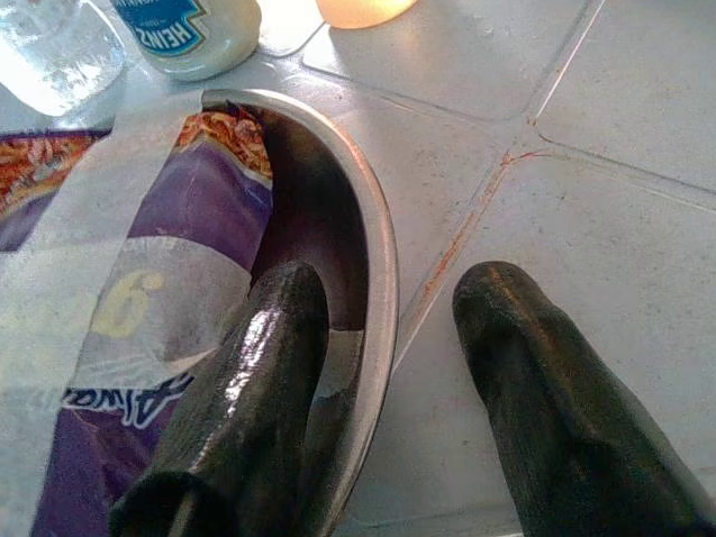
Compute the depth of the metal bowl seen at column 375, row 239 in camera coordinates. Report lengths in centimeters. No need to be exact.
9 centimeters.
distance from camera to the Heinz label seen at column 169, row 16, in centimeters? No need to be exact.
18 centimeters.
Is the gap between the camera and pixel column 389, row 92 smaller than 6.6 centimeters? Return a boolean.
False
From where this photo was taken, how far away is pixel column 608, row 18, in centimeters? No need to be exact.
15 centimeters.
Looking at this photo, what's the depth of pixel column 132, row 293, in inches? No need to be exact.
4 inches.
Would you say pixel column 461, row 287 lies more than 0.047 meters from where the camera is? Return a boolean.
True
